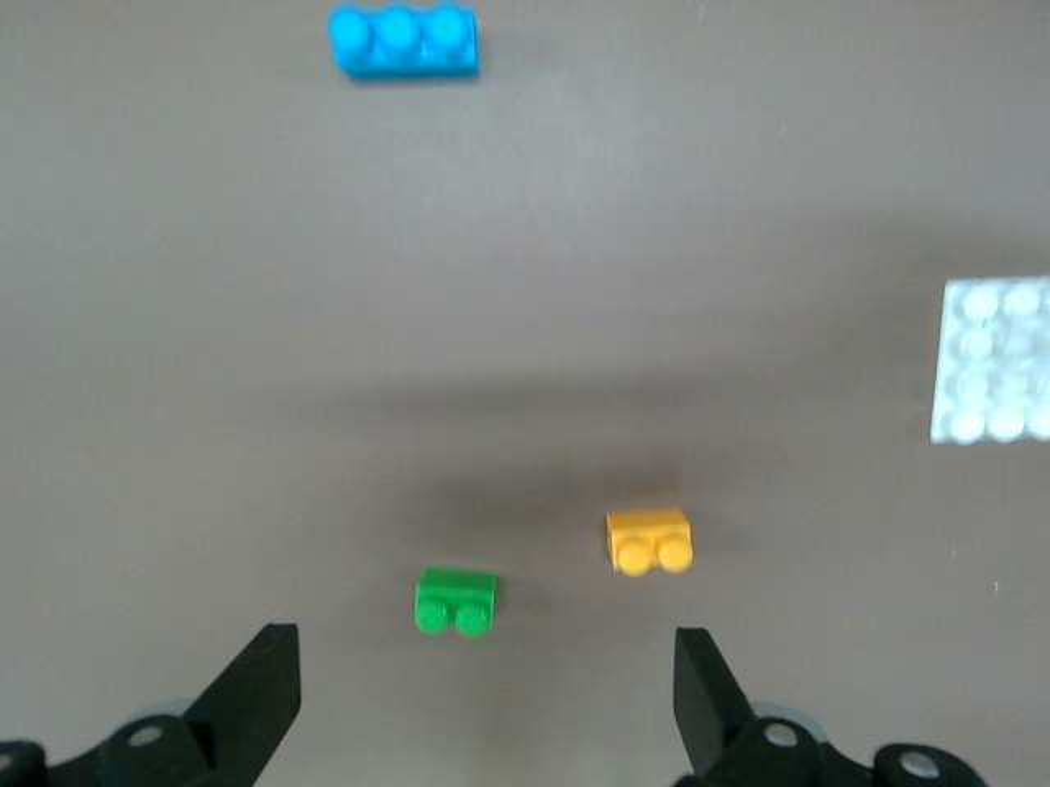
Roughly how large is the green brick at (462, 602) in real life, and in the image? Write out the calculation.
True size ~ 6.3 cm
Edges: (415, 599), (494, 605)
Apparent size = sqrt((494 - 415)**2 + (605 - 599)**2) = 79 px
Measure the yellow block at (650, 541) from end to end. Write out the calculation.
True size ~ 6.2 cm
Edges: (609, 545), (689, 539)
Apparent size = sqrt((689 - 609)**2 + (545 - 539)**2) = 80 px
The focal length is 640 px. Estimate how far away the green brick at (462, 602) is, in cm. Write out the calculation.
Distance = focal length * true size / apparent size = 640 * 6.3 / 79 = 51.0 cm
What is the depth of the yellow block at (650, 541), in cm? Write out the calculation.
Distance = focal length * true size / apparent size = 640 * 6.2 / 80 = 49.6 cm
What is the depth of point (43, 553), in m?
0.540
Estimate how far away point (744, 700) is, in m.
0.118
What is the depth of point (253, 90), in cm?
45.7
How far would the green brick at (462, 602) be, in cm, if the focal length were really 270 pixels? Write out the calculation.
Distance = focal length * true size / apparent size = 270 * 6.3 / 79 = 21.5 cm
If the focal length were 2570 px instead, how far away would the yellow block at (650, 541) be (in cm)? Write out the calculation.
Distance = focal length * true size / apparent size = 2570 * 6.2 / 80 = 199.2 cm
